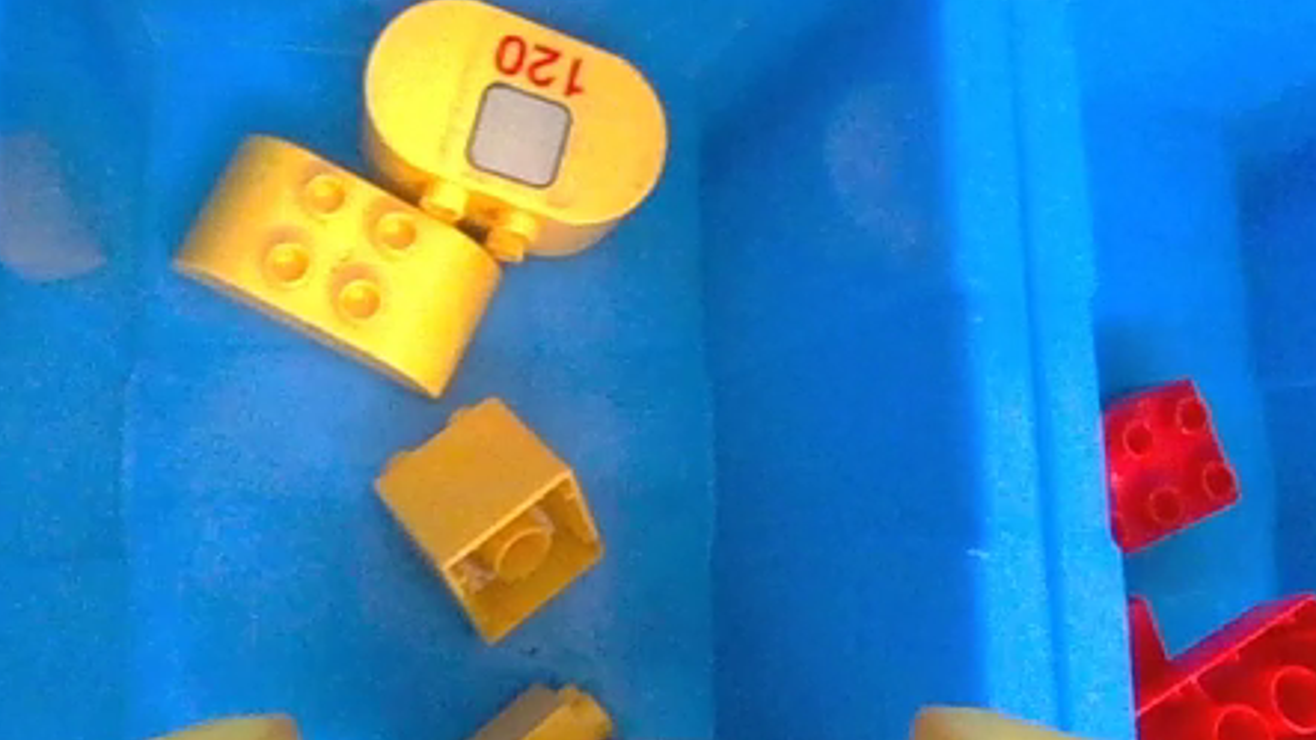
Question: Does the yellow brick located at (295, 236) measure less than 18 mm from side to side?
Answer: No

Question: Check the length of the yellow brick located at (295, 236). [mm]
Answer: Approximately 60 mm.

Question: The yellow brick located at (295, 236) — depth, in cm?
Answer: It's 23.7 cm away.

